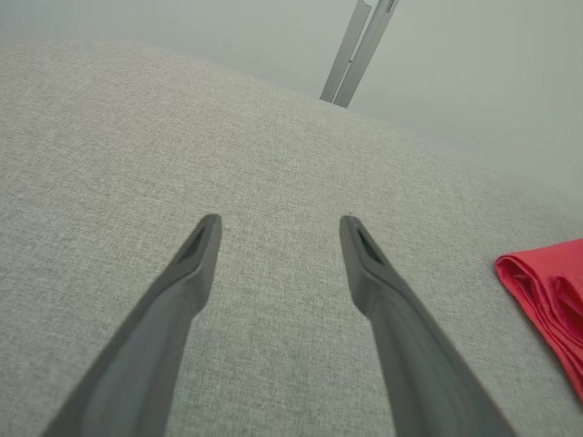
which farther the garment at (581, 303) or the spot at (315, 405): The garment at (581, 303).
depth to the spot at (325, 318): 6.7 inches.
the spot at (512, 326) depth value: 8.3 inches.
the spot at (282, 190) vs the spot at (340, 173) nearer camera: The spot at (282, 190).
